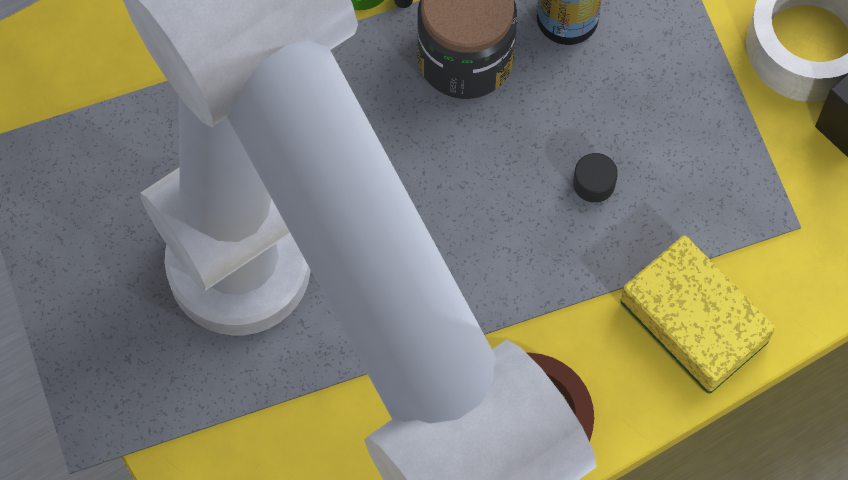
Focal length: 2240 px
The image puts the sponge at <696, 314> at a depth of 1.8m.
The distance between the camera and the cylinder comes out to 1.8m.
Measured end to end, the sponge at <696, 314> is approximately 0.1m.
